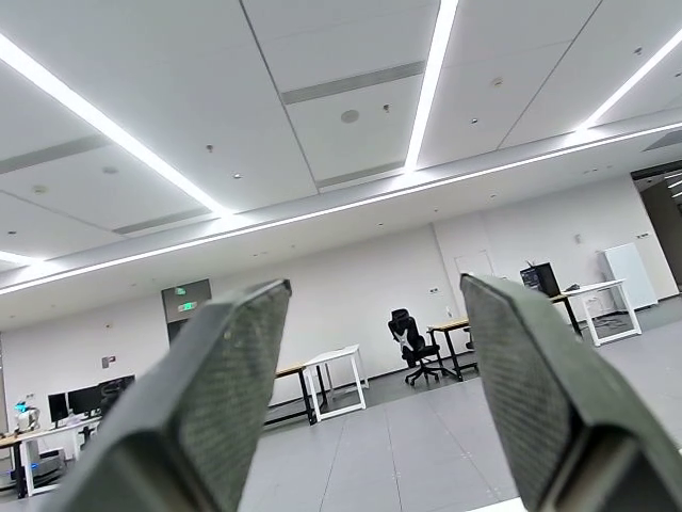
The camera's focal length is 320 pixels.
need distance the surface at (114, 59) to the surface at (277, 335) 2271 millimetres.
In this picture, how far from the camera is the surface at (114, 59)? 1638 millimetres.
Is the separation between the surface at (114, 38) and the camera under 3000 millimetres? Yes.
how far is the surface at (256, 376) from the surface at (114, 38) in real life 2208 millimetres.
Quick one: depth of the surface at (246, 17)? 1632 millimetres.
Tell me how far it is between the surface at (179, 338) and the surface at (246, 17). 2112 millimetres.
